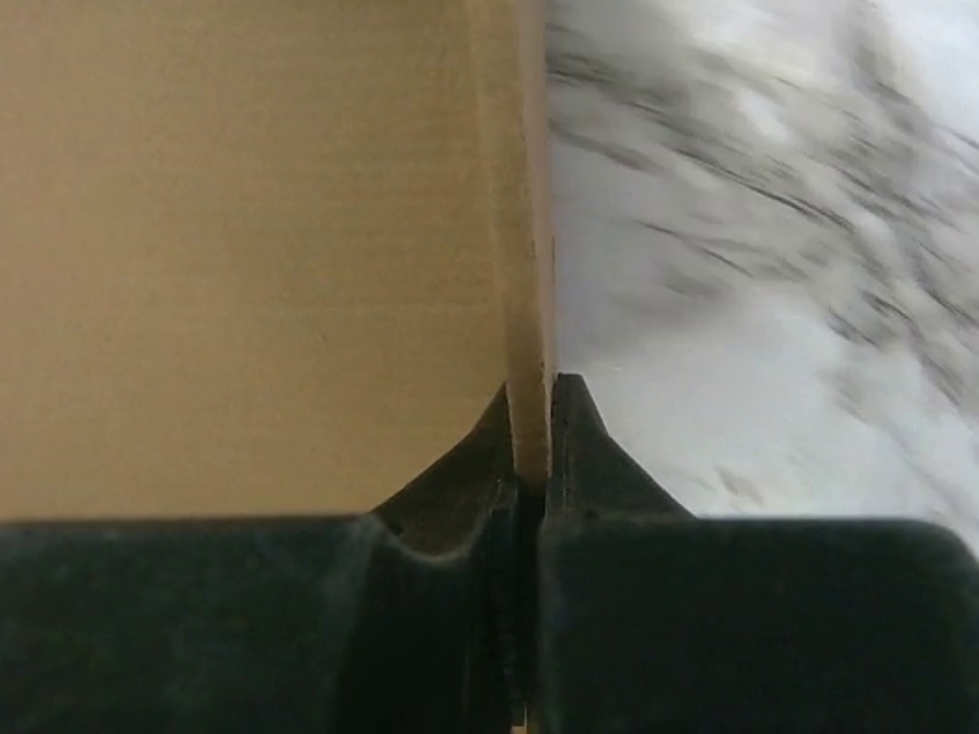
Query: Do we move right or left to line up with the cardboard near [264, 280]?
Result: Left
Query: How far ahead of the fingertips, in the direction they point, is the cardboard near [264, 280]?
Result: 0.9 inches
